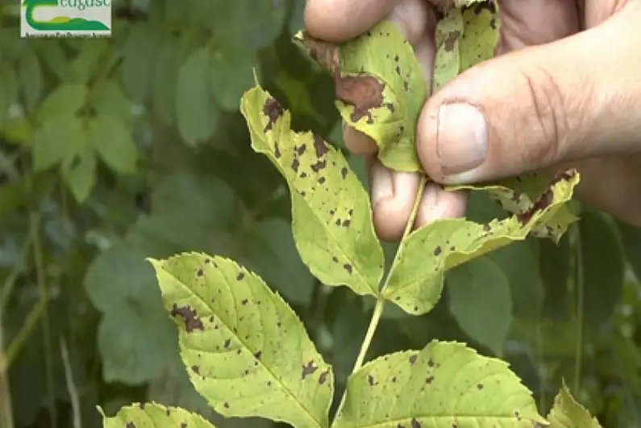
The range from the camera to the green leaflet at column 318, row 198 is 28 cm.
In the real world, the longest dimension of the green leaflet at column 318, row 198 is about 5 cm.
